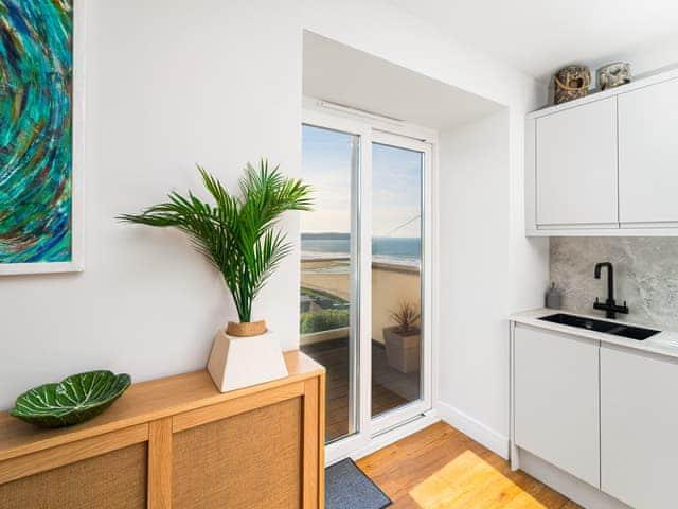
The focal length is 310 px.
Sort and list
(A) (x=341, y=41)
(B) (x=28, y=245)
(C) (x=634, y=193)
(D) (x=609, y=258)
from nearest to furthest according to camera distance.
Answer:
(B) (x=28, y=245) → (A) (x=341, y=41) → (C) (x=634, y=193) → (D) (x=609, y=258)

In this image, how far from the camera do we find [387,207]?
227cm

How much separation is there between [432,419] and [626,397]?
4.20 feet

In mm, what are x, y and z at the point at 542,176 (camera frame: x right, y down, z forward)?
(1348, -515, 2039)

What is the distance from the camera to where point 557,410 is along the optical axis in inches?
69.2

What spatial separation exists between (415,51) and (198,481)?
2040 millimetres

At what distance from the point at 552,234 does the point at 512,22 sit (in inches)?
49.1

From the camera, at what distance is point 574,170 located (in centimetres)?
189

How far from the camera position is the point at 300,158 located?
132cm

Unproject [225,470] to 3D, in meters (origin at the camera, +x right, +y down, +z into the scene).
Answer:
(-0.34, 0.65, 0.93)

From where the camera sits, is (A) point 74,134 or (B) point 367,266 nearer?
(A) point 74,134

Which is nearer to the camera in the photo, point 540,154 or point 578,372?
point 578,372

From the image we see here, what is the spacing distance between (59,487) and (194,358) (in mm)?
436

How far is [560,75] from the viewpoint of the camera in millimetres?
2002

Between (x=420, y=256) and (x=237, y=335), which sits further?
(x=420, y=256)

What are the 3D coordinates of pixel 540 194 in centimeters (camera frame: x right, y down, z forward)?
(134, -40, 205)

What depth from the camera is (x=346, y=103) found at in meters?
1.95

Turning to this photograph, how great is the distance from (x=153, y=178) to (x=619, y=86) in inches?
95.2

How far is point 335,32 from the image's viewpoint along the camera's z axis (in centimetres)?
138

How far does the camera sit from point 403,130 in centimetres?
226

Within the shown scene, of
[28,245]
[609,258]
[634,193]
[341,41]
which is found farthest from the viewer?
[609,258]

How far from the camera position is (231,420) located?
0.94 m

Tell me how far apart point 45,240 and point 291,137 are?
888 millimetres
